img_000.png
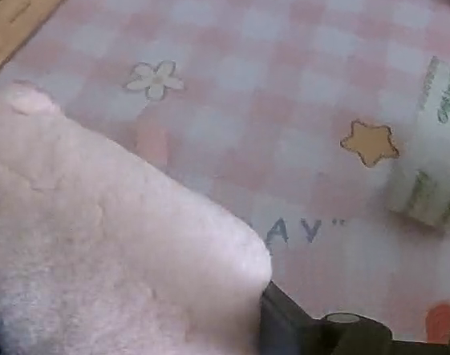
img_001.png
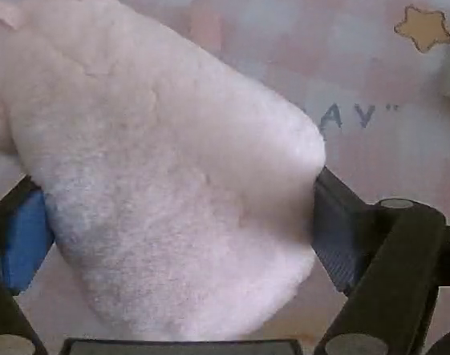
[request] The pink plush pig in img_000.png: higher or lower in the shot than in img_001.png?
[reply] lower
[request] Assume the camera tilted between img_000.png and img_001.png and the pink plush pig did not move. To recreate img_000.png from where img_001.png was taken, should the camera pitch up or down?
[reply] up
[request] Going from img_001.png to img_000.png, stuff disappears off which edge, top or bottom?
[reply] bottom
